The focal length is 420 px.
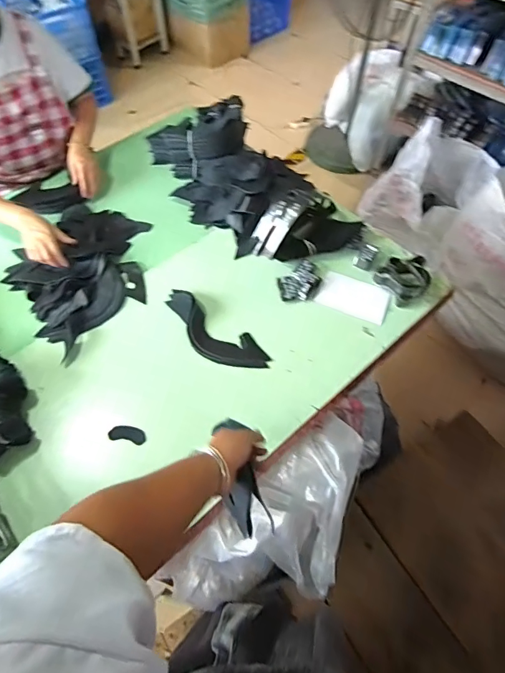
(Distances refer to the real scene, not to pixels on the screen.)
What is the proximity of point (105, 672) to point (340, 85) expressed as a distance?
252.7 centimetres

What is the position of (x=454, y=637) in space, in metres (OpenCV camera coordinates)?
(0.563, 0.833, 1.297)

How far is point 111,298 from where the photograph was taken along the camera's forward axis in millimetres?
984

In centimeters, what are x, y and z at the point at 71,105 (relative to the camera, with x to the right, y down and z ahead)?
(-53.6, -68.5, 115.6)

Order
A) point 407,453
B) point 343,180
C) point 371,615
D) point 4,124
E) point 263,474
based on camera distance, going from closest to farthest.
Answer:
point 263,474 < point 4,124 < point 371,615 < point 407,453 < point 343,180

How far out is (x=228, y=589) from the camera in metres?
0.789

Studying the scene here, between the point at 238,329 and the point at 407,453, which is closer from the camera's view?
the point at 238,329

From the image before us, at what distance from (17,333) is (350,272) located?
31.00 inches

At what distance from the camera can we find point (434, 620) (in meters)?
1.325

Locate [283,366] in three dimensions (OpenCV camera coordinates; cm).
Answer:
(6.5, 6.0, 90.6)

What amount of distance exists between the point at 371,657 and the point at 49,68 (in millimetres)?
1818

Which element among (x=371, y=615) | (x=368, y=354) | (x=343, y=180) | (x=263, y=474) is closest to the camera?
(x=263, y=474)

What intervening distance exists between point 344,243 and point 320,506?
591 millimetres

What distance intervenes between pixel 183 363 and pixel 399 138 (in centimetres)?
168.6

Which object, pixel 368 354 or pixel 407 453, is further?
pixel 407 453

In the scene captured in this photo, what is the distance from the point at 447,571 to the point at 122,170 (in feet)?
5.178

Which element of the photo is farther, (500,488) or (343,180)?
(343,180)

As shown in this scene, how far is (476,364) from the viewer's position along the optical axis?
159.6 centimetres

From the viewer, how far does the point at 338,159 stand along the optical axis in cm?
226.9

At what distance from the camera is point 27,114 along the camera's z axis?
1034 mm

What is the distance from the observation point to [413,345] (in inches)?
63.15

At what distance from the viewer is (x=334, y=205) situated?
1116mm

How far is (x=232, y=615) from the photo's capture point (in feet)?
1.849
